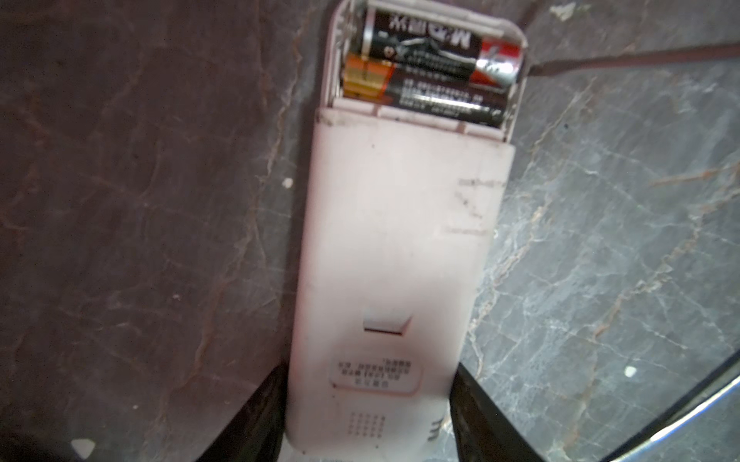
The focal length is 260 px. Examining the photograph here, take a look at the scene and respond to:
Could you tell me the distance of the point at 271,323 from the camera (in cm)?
9.3

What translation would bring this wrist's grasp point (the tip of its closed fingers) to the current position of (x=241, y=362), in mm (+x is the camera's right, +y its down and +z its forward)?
(-45, -5, 1)

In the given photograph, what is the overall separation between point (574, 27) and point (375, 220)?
3.19 inches

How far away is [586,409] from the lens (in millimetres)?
107

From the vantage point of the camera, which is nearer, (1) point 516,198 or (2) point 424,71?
(2) point 424,71

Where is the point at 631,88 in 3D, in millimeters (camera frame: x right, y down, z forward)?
(83, -41, 81)

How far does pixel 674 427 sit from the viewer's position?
0.109 meters

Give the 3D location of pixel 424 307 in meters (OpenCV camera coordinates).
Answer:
(0.017, 0.021, 0.076)

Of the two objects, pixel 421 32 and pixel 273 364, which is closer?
pixel 421 32

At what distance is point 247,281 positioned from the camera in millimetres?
89

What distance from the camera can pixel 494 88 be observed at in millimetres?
69

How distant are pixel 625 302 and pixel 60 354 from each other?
20.6cm

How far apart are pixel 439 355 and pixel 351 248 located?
0.042 metres

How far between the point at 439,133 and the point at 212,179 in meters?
0.069

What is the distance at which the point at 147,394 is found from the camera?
96mm

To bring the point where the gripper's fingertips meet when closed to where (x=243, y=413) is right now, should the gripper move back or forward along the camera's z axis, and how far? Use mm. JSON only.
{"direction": "back", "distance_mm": 23}

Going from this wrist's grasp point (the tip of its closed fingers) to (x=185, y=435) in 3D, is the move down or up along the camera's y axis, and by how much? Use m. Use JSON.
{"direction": "down", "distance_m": 0.024}

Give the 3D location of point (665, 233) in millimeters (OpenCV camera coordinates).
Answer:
(106, 1, 92)

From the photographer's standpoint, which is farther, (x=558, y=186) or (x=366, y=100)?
(x=558, y=186)

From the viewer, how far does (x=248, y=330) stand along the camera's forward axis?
0.305ft

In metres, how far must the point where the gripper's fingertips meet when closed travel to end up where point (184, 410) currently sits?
0.070

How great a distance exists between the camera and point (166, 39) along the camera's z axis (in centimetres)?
7.3

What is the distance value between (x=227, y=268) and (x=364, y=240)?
0.050 metres

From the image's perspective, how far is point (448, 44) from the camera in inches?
2.59

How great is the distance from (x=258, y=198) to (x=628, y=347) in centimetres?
14.8
